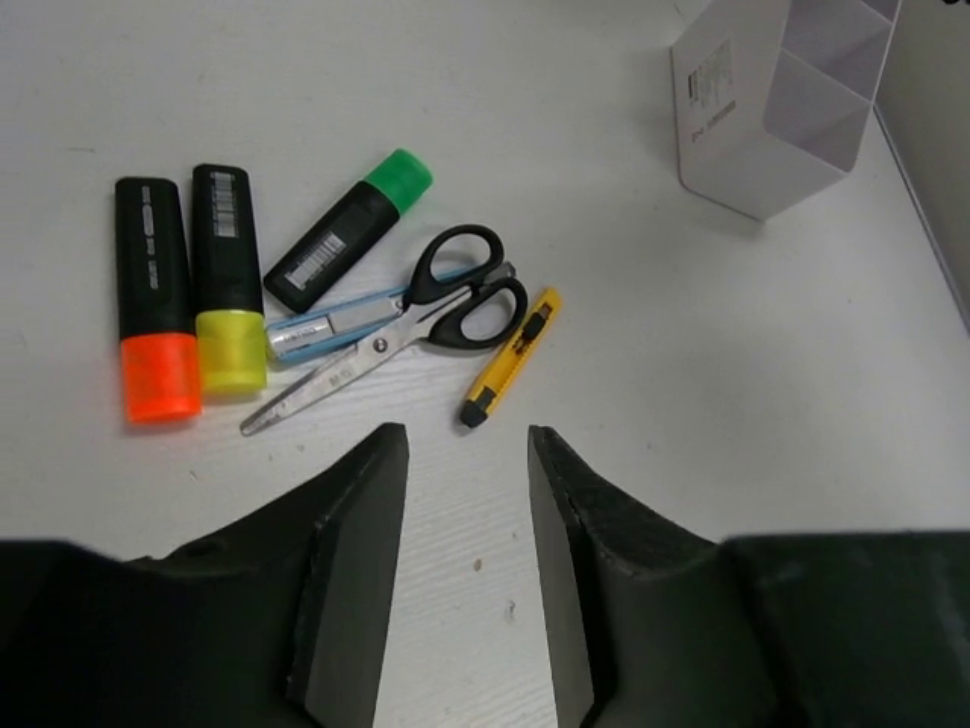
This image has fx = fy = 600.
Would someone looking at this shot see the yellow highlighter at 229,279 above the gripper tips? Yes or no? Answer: Yes
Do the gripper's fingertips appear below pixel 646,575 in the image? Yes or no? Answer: No
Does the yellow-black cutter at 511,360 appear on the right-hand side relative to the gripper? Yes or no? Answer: Yes
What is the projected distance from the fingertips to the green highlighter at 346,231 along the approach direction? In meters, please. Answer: 0.148 m
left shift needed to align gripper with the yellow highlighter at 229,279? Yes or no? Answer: Yes
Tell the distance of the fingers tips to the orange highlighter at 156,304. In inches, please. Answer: 6.2 in
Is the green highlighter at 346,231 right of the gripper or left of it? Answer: Left
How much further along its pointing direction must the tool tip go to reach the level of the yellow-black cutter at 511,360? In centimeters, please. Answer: 12.2 cm
